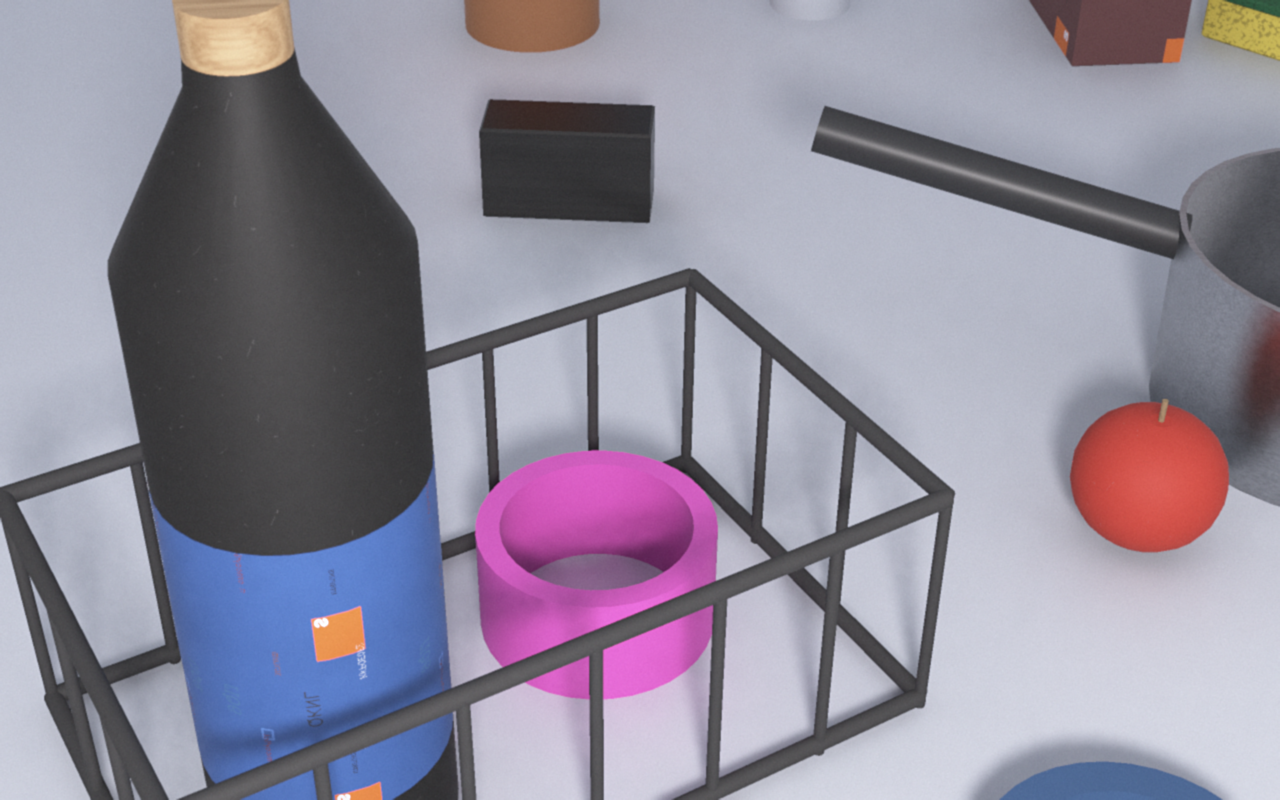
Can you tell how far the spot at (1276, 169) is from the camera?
34.4 in.
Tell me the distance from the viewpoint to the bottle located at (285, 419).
20.0 in.
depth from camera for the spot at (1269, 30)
45.5 in.
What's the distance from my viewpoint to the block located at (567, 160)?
38.3 in.
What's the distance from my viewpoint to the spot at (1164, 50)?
45.4 in.
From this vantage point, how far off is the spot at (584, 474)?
29.5 in.
